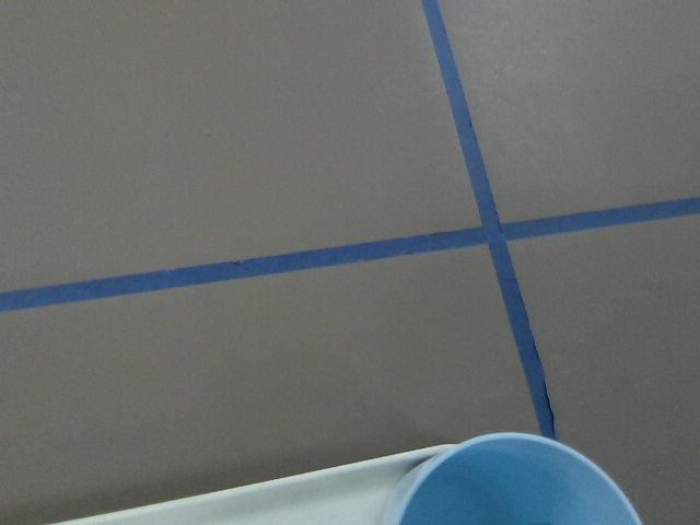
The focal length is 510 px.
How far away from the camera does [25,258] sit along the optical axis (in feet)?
0.81

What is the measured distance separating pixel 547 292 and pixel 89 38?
0.29 meters

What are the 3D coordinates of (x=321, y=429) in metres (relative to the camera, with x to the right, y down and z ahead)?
(-0.013, 0.074, 0.231)

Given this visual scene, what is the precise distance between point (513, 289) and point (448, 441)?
8.2cm

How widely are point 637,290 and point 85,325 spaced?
274 millimetres

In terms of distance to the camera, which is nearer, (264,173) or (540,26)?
(264,173)

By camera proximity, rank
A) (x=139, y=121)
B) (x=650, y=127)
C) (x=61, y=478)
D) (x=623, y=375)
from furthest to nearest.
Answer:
(x=650, y=127) > (x=139, y=121) > (x=623, y=375) > (x=61, y=478)

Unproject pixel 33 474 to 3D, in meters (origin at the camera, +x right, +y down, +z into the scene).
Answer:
(-0.136, 0.090, 0.217)

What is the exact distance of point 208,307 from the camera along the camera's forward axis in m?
0.25

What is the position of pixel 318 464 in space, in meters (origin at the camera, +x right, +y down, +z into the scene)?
(-0.014, 0.088, 0.226)

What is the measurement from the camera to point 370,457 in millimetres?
228

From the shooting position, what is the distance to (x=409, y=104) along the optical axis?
0.29 metres

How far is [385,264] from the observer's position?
10.19 inches

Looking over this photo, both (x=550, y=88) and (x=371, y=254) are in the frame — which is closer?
(x=371, y=254)

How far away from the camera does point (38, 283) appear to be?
0.801 ft

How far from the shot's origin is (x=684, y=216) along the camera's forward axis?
0.28 meters

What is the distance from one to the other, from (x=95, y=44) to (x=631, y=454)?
355mm

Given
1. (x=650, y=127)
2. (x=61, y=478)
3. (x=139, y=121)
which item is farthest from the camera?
(x=650, y=127)

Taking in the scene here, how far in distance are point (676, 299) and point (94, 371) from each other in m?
0.29

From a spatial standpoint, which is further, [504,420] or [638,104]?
[638,104]

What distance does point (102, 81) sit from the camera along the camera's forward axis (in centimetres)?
28.3

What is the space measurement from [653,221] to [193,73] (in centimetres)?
26.8

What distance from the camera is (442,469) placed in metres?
0.22
